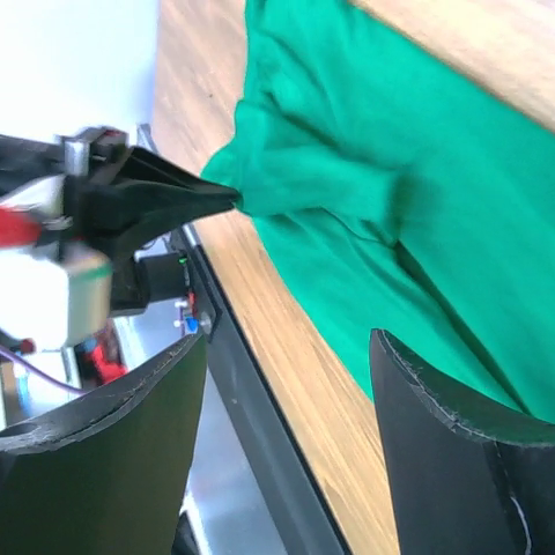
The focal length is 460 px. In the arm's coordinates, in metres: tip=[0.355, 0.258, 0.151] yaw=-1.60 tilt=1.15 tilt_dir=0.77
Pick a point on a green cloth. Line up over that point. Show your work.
Green cloth: at (417, 211)
Spot straight below the gripper: (508, 294)
Gap right in the picture: about -0.055 m
Gap up in the picture: about 0.037 m
Picture right, in the arm's axes = (cos(yaw), sin(yaw)) = (cos(-1.60), sin(-1.60)) = (-0.029, -1.000)
Picture up, in the arm's axes = (-sin(yaw), cos(yaw)) = (1.000, -0.029)
Move = gap right * picture right + gap up * picture up = -0.055 * (-0.029, -1.000) + 0.037 * (1.000, -0.029) = (0.039, 0.054) m
Target = tip + move = (0.355, 0.258) + (0.039, 0.054) = (0.394, 0.312) m
Length of the move = sqrt(0.039^2 + 0.054^2) = 0.067 m
Lined up already (within 0.02 m)? 0.067 >= 0.02, so no
